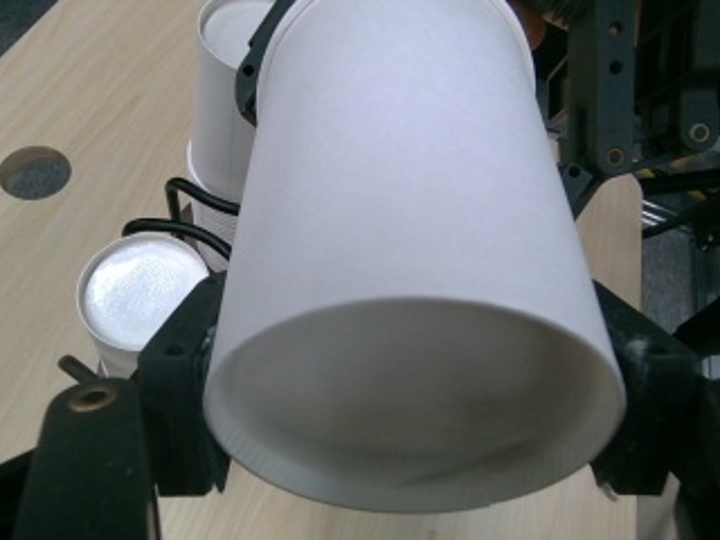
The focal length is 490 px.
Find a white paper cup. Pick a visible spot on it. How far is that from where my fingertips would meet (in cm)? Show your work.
Where the fingertips would meet: at (388, 302), depth ≈ 11.4 cm
White paper cup: at (142, 275), depth ≈ 21.4 cm
Forward = object depth - fingertip depth = 21.4 - 11.4 = 10.0 cm
Right of the fingertips ≈ -9.9 cm
Down from the fingertips ≈ -0.5 cm
Straight-line distance = sqrt(forward^2 + right^2 + down^2) = sqrt(10.0^2 + (-9.9)^2 + (-0.5)^2) = 14.1 cm
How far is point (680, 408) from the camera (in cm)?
6.8
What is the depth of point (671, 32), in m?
0.124
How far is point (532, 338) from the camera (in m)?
0.067
